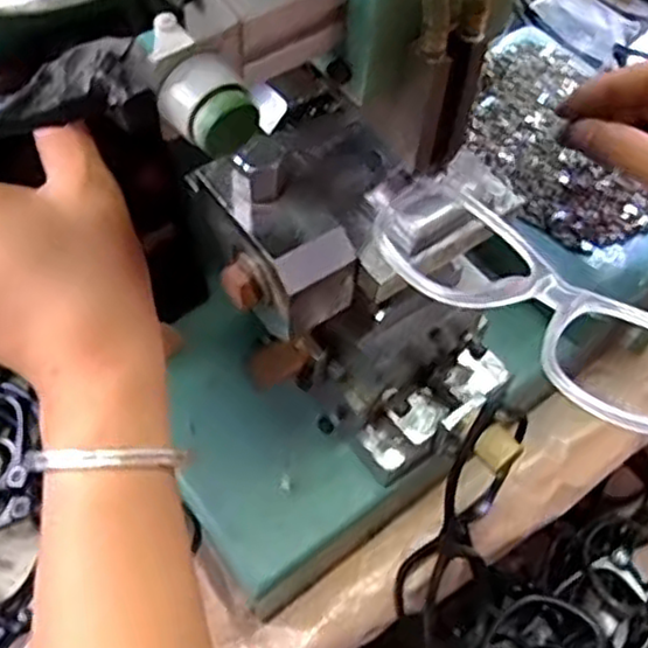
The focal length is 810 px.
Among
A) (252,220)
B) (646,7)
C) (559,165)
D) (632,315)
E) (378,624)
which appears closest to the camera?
(632,315)

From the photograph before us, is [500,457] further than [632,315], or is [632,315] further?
[500,457]

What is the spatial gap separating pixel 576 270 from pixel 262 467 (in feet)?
0.651

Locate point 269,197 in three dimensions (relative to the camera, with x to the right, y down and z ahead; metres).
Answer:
(-0.020, -0.046, 0.291)

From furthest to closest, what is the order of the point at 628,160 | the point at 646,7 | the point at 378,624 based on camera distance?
the point at 646,7 → the point at 378,624 → the point at 628,160

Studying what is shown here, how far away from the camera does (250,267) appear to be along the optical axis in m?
0.293

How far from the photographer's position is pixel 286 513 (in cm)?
39.0

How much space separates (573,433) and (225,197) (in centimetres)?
24.9

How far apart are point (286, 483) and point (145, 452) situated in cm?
12.5

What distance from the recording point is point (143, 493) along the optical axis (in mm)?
299

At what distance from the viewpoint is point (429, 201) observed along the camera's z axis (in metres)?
0.298

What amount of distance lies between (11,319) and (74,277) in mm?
27

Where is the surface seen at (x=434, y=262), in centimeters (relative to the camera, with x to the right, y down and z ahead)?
(4.2, -2.4, 30.5)

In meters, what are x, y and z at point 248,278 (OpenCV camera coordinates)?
(-0.027, -0.017, 0.293)

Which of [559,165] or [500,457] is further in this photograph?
[559,165]

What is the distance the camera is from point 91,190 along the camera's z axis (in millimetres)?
288

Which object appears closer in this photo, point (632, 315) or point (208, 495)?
point (632, 315)

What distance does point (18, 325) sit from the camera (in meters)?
0.283

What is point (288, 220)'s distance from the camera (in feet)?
0.946

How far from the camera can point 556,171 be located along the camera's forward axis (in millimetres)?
465

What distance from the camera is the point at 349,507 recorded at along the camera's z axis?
1.286 feet

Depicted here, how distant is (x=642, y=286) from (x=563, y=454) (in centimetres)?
10.0

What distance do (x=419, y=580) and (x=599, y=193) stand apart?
23.3 cm
